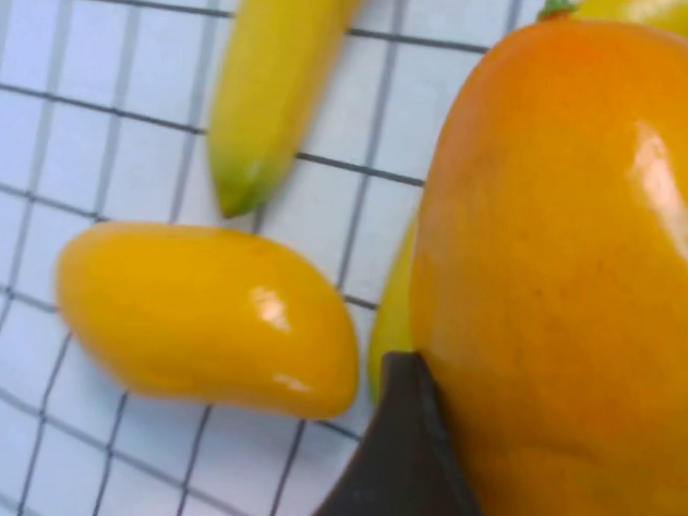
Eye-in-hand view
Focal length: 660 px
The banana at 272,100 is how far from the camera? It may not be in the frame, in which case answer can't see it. In camera coordinates, the banana at 272,100 has a depth of 21.4cm.
